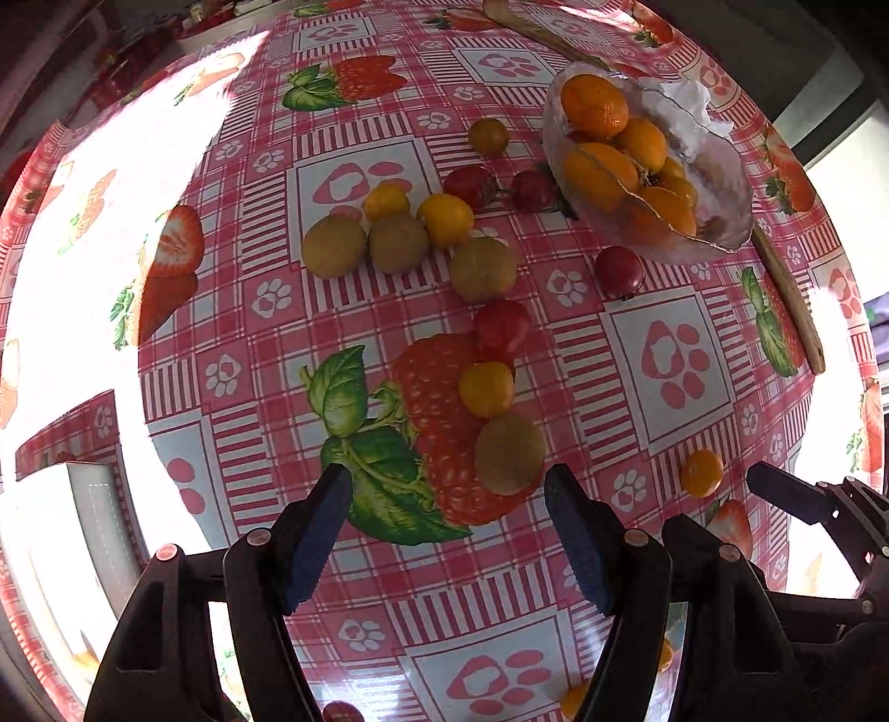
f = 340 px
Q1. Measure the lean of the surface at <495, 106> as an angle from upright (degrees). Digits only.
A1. 90

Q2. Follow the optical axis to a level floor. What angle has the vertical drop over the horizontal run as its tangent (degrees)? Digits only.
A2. 77

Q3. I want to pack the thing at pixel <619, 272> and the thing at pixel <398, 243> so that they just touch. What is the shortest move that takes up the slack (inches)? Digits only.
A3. 3

